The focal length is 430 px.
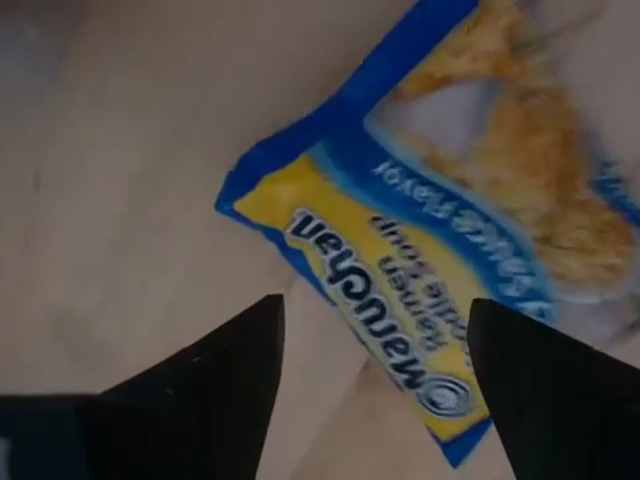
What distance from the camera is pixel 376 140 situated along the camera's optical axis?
0.414 feet

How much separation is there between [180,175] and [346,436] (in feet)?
0.469

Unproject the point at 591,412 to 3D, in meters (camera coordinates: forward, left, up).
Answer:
(0.060, -0.040, -0.025)

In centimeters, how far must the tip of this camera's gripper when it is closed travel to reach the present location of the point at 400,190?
4.1

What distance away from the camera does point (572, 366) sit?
0.218 feet

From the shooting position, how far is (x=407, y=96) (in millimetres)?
123

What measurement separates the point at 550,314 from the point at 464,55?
8.9 centimetres

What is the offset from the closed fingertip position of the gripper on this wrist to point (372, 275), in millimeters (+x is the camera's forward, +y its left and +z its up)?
(30, -1, 9)

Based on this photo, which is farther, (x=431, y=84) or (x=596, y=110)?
(x=596, y=110)

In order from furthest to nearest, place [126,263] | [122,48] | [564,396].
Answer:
[126,263]
[122,48]
[564,396]

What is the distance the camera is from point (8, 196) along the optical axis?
17.0 cm

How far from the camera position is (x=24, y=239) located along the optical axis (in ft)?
0.578

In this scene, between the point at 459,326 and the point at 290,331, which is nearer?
the point at 459,326

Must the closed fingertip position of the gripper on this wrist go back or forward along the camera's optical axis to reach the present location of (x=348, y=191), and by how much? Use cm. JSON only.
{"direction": "forward", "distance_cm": 2.2}

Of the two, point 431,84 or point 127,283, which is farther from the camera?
point 127,283

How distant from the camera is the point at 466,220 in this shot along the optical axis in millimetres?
130

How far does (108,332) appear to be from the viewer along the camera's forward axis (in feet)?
0.624

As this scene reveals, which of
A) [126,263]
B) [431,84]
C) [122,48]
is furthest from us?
[126,263]

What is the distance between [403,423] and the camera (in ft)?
0.671

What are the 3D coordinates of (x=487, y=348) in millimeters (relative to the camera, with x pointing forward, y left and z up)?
(92, -37, -24)

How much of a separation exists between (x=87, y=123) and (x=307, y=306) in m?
0.108

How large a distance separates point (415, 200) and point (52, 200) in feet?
0.451

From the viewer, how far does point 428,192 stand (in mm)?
128

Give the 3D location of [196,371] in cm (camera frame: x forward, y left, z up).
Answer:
(6.7, 1.9, -2.0)

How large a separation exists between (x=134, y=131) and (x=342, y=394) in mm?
141

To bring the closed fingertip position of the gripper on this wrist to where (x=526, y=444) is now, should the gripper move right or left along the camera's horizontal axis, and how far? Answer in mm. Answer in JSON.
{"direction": "right", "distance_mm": 22}

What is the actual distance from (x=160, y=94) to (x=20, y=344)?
12.8 centimetres
